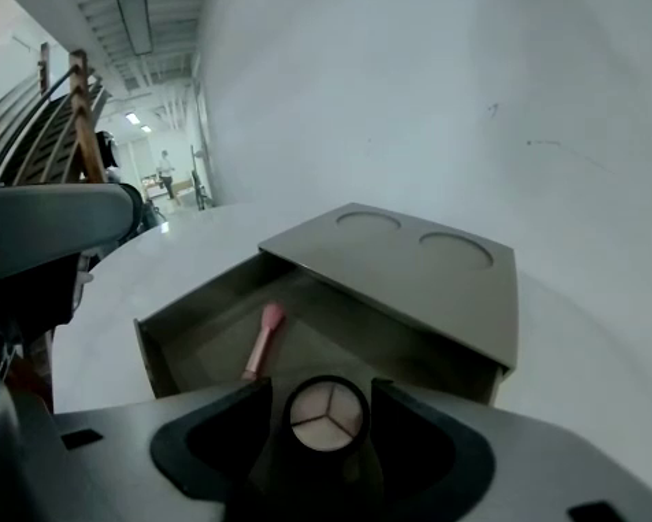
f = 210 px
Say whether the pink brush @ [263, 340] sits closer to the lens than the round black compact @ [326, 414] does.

no

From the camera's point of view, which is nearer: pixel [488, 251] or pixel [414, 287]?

pixel [414, 287]

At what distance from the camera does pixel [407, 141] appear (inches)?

about 13.1 inches

